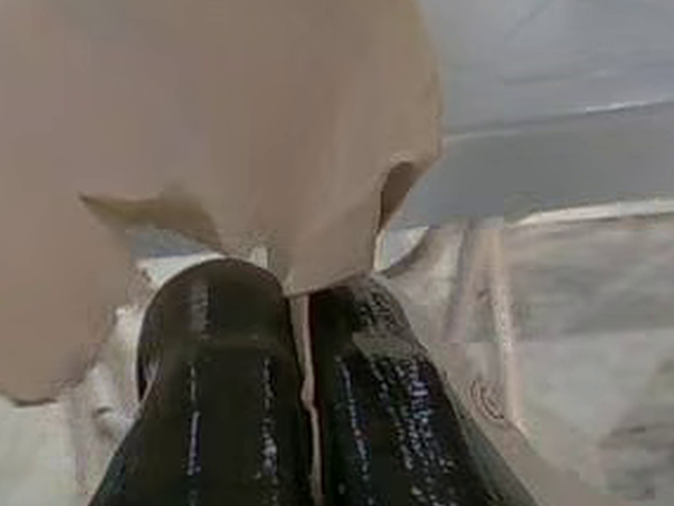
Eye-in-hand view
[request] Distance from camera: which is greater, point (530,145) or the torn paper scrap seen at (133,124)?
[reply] point (530,145)
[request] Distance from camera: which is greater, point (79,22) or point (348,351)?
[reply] point (79,22)
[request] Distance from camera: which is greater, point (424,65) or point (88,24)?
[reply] point (88,24)
